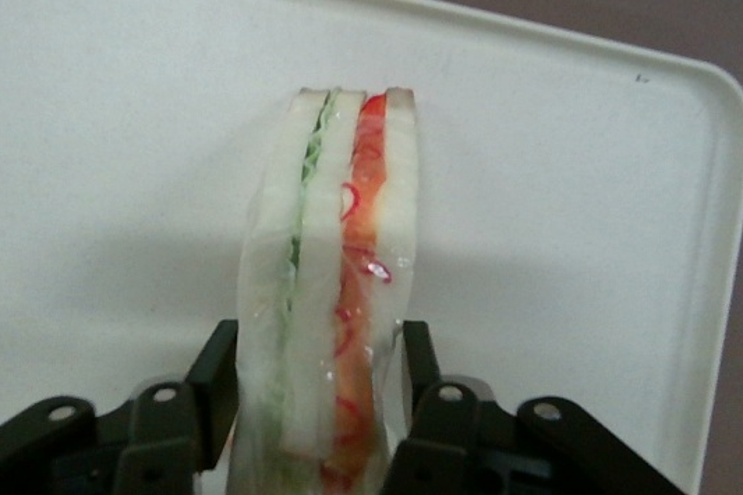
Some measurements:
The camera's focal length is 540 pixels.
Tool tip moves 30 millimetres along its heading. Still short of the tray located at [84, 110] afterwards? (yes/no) yes
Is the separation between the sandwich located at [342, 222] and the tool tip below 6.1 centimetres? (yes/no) yes
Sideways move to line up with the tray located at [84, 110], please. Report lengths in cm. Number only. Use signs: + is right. -9.4
